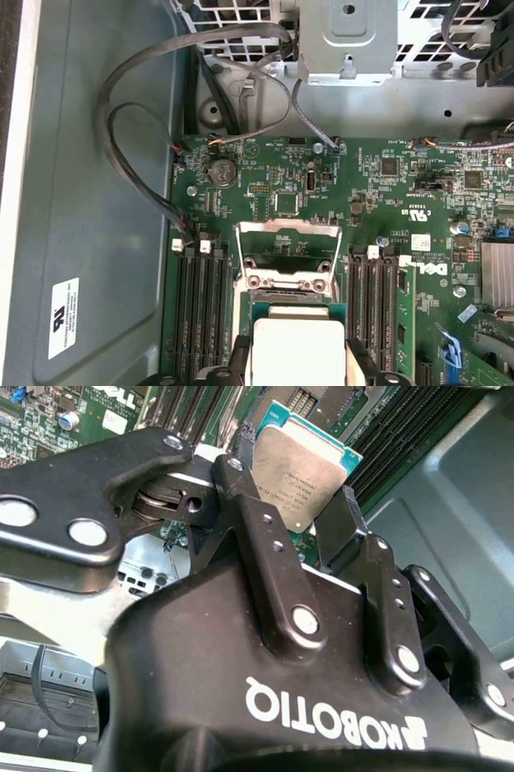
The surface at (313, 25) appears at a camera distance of 16 cm.
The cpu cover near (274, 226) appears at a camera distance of 18 cm.
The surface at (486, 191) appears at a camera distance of 22 cm.
